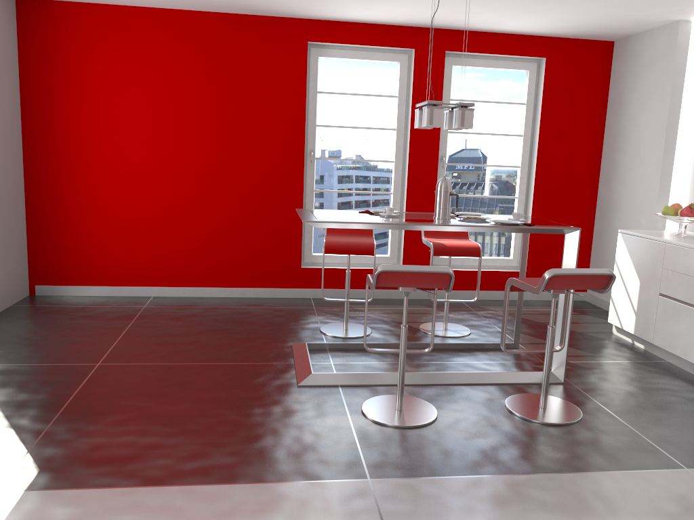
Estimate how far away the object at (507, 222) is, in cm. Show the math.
Edge pixels: (490, 221), (525, 221)
Real size ~ 21.8 cm
Size in pixels = 525 - 490 = 35 px
Focal length ~ 600 px
Distance = focal length * real size / size in pixels = 600 * 21.8 / 35 = 373.7 cm
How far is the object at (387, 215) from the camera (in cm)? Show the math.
Edge pixels: (379, 214), (399, 215)
Real size ~ 13.3 cm
Size in pixels = sqrt((399 - 379)**2 + (215 - 214)**2) = 20 px
Distance = focal length * real size / size in pixels = 600 * 13.3 / 20 = 399.0 cm
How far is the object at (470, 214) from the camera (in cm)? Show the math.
Edge pixels: (455, 214), (485, 214)
Real size ~ 20.7 cm
Size in pixels = 485 - 455 = 30 px
Distance = focal length * real size / size in pixels = 600 * 20.7 / 30 = 414.0 cm
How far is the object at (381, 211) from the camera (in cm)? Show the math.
Edge pixels: (366, 212), (400, 212)
Real size ~ 23.1 cm
Size in pixels = 400 - 366 = 34 px
Distance = focal length * real size / size in pixels = 600 * 23.1 / 34 = 407.6 cm
